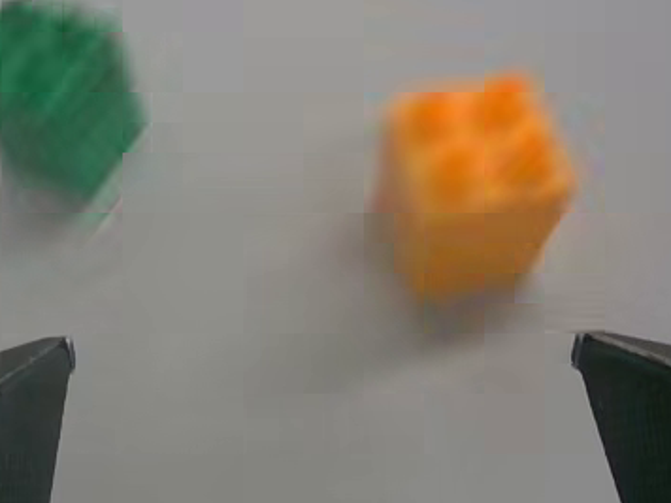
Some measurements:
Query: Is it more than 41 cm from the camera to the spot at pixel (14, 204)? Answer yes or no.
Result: No
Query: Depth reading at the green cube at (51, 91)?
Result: 16.5 cm
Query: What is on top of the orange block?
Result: Rounded raised studs
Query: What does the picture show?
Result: A blurry view between two dark gripper fingers of an orange studded block and a green block on a plain grey surface.
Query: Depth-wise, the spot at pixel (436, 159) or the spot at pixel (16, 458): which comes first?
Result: The spot at pixel (16, 458)
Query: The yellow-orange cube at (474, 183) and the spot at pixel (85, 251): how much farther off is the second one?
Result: 3.2 cm
